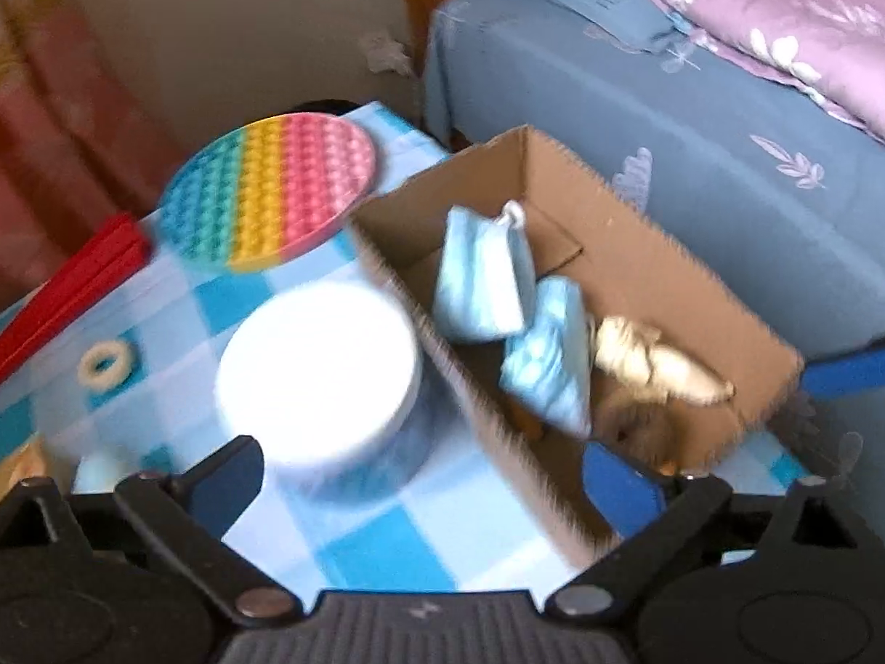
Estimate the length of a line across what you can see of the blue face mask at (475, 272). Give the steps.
Actual size ~ 5.5 cm
Edge pixels: (439, 272), (534, 272)
Size in pixels = 534 - 439 = 95 px
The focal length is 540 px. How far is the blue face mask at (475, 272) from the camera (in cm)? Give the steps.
Distance from the camera = focal length * actual size / size in pixels = 540 * 5.5 / 95 = 31.3 cm
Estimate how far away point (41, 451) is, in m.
0.249
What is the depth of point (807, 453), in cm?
60.0
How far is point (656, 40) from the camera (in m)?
0.754
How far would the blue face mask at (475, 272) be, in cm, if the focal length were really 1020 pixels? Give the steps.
Distance from the camera = focal length * actual size / size in pixels = 1020 * 5.5 / 95 = 59.1 cm
